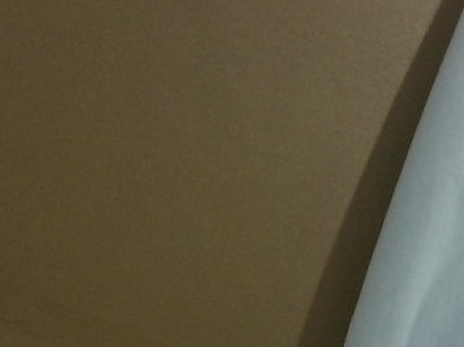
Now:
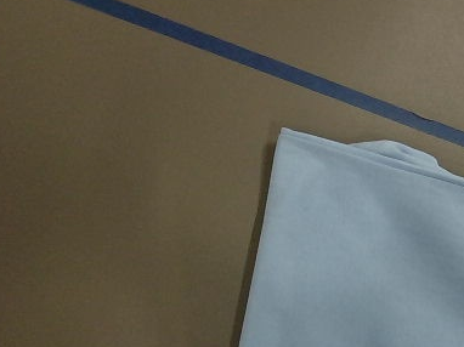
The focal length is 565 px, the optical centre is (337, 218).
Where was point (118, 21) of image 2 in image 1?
out of view
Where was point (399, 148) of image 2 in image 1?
out of view
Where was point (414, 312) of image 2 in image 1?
out of view
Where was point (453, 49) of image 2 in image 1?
out of view
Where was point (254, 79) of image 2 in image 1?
out of view
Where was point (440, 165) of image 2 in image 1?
out of view
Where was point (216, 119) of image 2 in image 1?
out of view
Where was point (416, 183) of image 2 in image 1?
out of view
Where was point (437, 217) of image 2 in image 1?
out of view
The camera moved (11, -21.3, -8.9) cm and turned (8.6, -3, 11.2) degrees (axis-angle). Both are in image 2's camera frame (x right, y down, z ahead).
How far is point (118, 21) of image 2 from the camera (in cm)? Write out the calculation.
In image 1: out of view, so can't triangulate
Estimated depth ≈ 31.3 cm
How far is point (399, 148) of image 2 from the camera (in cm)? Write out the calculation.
In image 1: out of view, so can't triangulate
Estimated depth ≈ 34.9 cm
